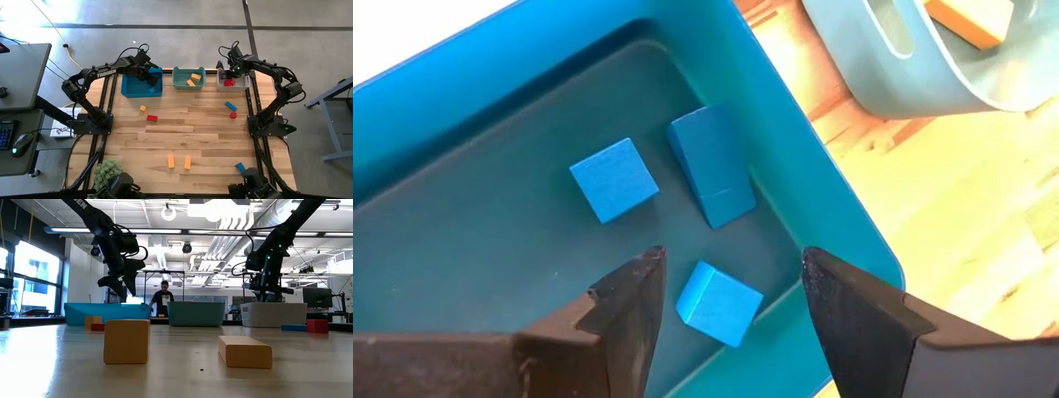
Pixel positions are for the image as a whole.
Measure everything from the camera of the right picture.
<question>Which direction, left or right, aligns the end effector with the blue bin located at [498, 223]?</question>
<answer>left</answer>
<question>What's the forward offset of the blue bin located at [498, 223] from the fingertips along the tool axis?</question>
<answer>0.066 metres</answer>
